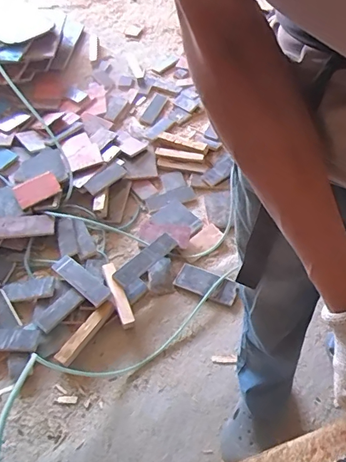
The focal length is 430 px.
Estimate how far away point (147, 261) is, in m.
1.356
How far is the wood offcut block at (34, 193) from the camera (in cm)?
150.1
